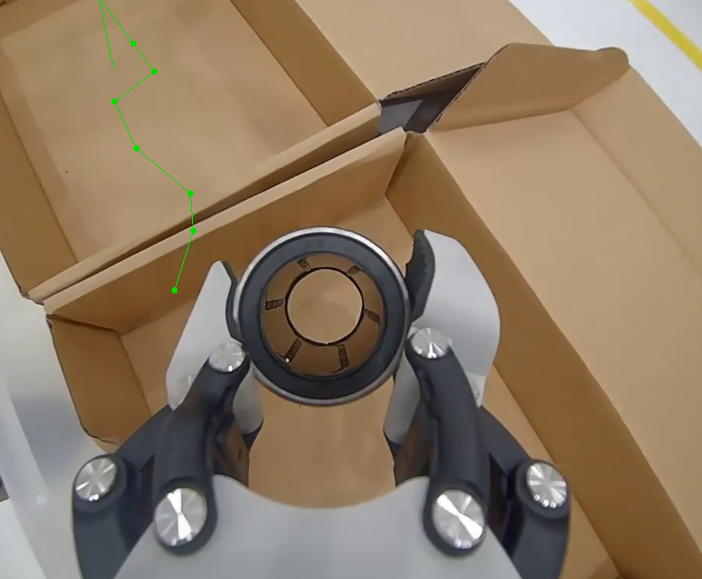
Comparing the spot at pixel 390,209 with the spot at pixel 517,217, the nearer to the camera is the spot at pixel 517,217.
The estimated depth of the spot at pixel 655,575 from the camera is 20.2 cm.
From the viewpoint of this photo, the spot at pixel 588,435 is 20.4 cm away.
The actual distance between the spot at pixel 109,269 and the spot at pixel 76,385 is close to 5.7 cm.
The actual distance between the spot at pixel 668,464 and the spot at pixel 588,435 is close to 3.6 cm.
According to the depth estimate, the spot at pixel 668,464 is 18.3 cm from the camera.
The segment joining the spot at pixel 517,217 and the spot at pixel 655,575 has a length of 21.3 cm.
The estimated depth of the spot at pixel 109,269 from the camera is 17.9 cm.
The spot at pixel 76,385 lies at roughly 17.1 cm from the camera.
